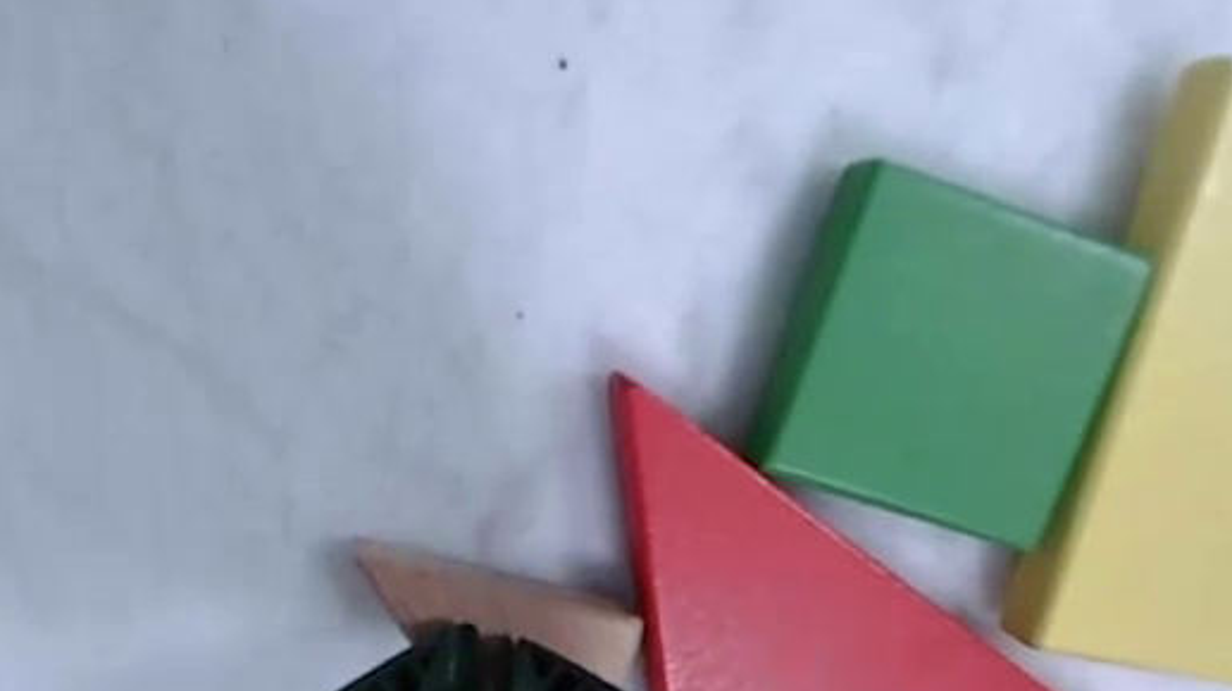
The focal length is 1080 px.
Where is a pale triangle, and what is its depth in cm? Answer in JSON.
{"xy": [511, 613], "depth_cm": 12.5}
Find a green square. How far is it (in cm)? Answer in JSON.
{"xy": [952, 356], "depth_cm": 11.6}
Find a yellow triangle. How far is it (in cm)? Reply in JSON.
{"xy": [1178, 465], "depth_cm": 12.2}
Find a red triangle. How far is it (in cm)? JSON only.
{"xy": [844, 680], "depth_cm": 12.8}
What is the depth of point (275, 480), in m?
0.124
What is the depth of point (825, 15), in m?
0.118
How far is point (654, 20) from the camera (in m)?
0.116
